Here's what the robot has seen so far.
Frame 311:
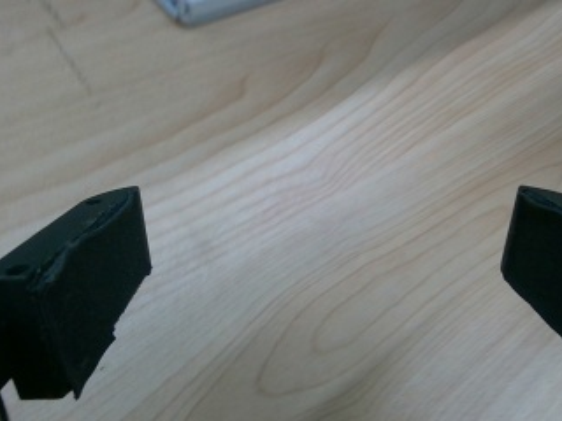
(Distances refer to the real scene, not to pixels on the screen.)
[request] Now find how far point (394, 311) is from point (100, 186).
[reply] About 0.12 meters.
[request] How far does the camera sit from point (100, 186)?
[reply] About 0.16 meters.
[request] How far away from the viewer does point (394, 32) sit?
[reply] About 0.23 meters.
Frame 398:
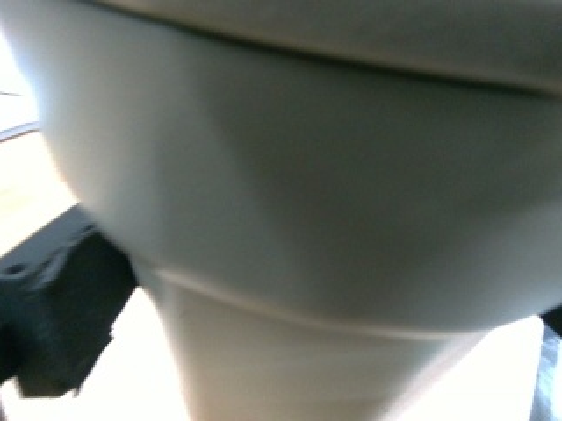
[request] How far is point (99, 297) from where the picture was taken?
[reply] About 0.07 meters.
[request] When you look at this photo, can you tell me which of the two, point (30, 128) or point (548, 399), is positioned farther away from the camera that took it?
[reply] Point (30, 128).
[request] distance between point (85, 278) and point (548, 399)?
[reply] About 0.17 meters.
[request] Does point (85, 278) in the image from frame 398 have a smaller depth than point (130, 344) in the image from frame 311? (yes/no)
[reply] Yes.
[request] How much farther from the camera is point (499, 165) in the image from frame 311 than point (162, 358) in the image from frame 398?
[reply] 0.03 meters.
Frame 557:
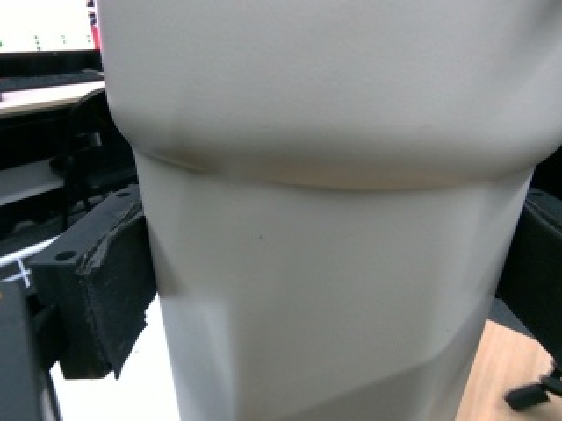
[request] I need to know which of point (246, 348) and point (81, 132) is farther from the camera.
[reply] Point (81, 132).
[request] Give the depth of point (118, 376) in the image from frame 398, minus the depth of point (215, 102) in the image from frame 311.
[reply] -0.05 meters.
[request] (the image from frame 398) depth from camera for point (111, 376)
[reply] About 0.14 meters.
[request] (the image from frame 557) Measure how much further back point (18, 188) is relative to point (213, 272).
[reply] About 1.67 meters.
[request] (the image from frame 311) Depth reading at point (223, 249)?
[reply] About 0.14 meters.
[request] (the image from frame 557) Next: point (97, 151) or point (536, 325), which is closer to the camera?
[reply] Point (536, 325).
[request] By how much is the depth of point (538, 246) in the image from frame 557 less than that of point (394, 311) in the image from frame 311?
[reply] 0.06 meters.
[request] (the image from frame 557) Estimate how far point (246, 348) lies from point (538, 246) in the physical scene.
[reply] About 0.06 meters.
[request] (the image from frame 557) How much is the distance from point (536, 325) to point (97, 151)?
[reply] About 1.79 meters.
